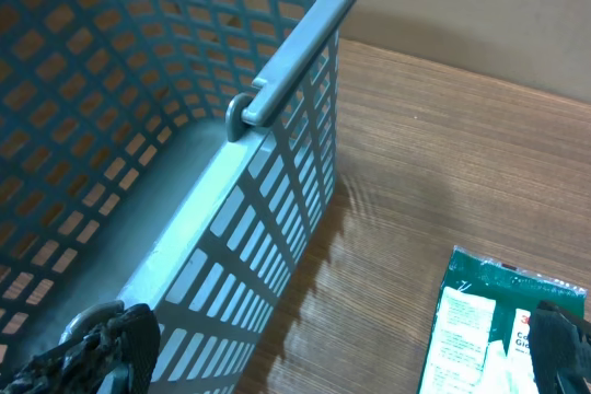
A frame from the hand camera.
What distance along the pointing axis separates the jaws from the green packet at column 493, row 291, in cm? 21.2
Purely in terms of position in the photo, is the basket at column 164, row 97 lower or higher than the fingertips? higher
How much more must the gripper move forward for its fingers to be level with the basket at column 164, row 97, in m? 0.369
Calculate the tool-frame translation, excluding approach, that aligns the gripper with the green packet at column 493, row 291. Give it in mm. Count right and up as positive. (151, -173)
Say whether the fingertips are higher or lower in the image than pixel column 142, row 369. higher
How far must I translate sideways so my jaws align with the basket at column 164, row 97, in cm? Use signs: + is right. -22.0
